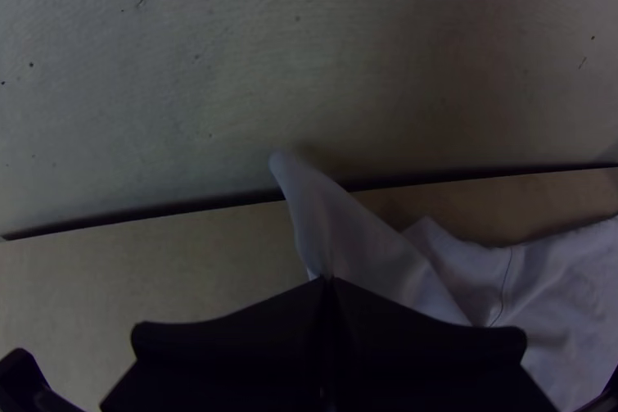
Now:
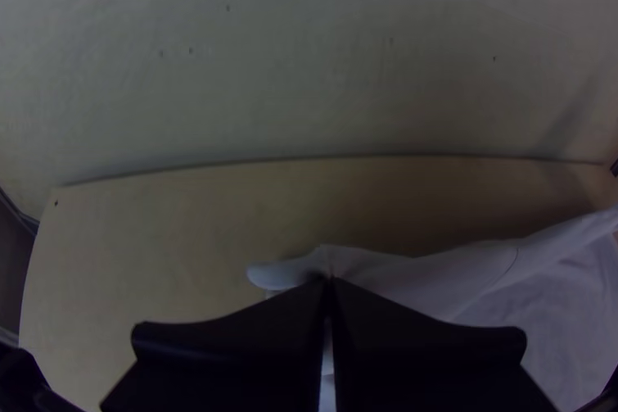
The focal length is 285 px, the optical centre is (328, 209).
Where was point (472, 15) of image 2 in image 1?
out of view
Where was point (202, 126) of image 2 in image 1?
[93, 165]
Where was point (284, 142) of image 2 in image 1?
[226, 170]
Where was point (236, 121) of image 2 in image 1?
[137, 152]
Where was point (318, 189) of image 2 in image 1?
[286, 261]
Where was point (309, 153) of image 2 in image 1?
[275, 181]
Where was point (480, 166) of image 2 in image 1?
[539, 183]
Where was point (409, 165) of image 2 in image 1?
[443, 193]
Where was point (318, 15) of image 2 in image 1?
out of view
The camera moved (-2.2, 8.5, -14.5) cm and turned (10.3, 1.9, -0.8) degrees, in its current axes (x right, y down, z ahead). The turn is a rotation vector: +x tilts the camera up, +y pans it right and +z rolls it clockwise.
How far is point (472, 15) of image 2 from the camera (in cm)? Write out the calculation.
Same point in image 1: out of view, so can't triangulate
Depth ≈ 22.0 cm
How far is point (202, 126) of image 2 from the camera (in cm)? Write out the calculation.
Same point in image 1: (93, 165)
Lens distortion: too large to triangulate
Depth ≈ 28.1 cm
